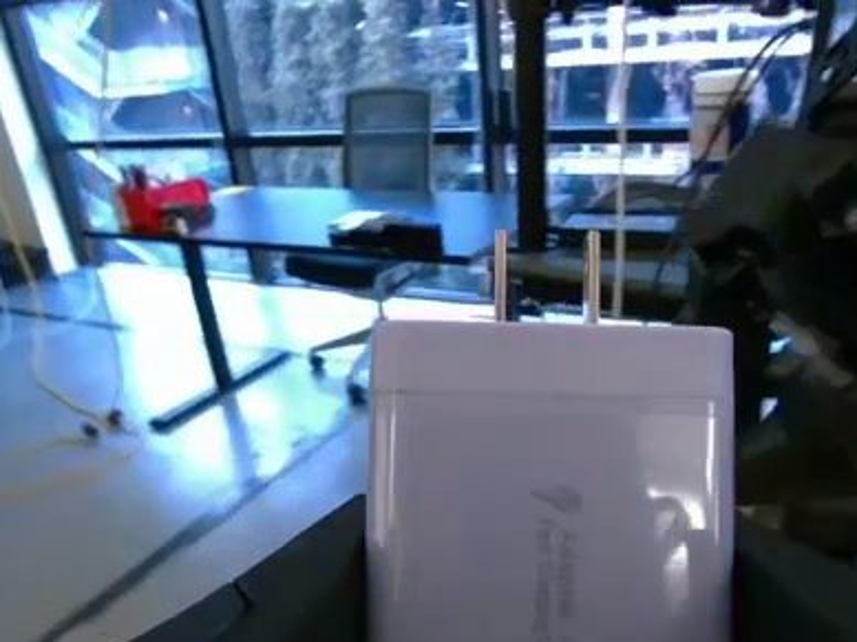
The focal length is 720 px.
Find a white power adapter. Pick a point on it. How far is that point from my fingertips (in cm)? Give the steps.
Where the fingertips would meet: at (532, 529), depth ≈ 11.0 cm
White power adapter: at (551, 521), depth ≈ 8.7 cm
Ahead = object depth - fingertip depth = 8.7 - 11.0 = -2.3 cm
Right of the fingertips ≈ 0.0 cm
Down from the fingertips ≈ -0.5 cm
Total distance = sqrt(ahead^2 + right^2 + down^2) = sqrt((-2.3)^2 + 0.0^2 + (-0.5)^2) = 2.4 cm
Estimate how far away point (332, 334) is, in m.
3.54
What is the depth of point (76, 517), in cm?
230.3
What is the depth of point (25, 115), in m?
4.44
